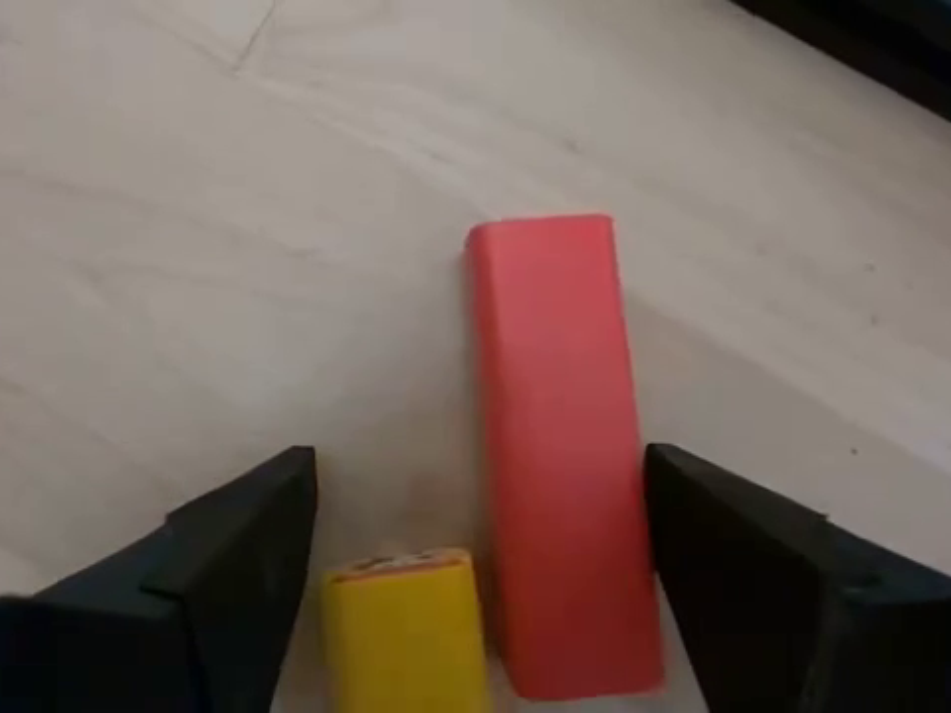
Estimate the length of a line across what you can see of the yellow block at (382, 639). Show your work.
Real span ≈ 2.3 cm
Endpoints: (328, 645), (480, 629)
Span in pixels = √((480 - 328)² + (645 - 629)²) = 153 px
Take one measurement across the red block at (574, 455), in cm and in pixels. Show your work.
Real span ≈ 2.3 cm
Endpoints: (488, 465), (640, 449)
Span in pixels = √((640 - 488)² + (465 - 449)²) = 153 px
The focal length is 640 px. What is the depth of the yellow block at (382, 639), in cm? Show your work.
Distance = focal length × real span / span in pixels = 640 × 2.3 / 153 = 9.6 cm
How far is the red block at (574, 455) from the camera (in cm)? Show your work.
Distance = focal length × real span / span in pixels = 640 × 2.3 / 153 = 9.6 cm
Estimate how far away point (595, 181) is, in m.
0.117
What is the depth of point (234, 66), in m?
0.118
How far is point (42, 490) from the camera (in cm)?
10.8
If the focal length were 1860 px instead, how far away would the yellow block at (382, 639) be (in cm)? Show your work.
Distance = focal length × real span / span in pixels = 1860 × 2.3 / 153 = 28.0 cm
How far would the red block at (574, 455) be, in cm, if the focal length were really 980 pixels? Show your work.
Distance = focal length × real span / span in pixels = 980 × 2.3 / 153 = 14.7 cm
